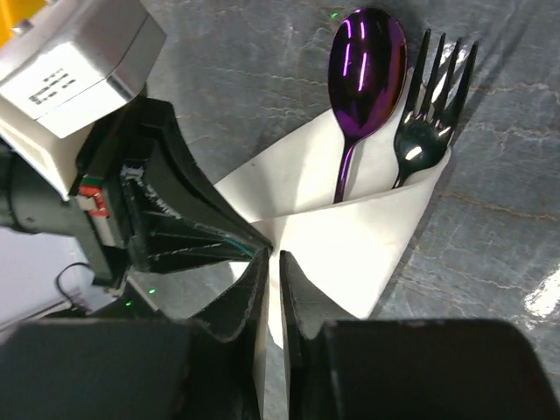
The actual distance between the surface at column 414, row 71 and the surface at column 89, row 346 is close to 15.3 cm.
The camera depth at the surface at column 414, row 71 is 14.4 cm.
The distance between the lens and the surface at column 326, row 158 is 19.4 cm.
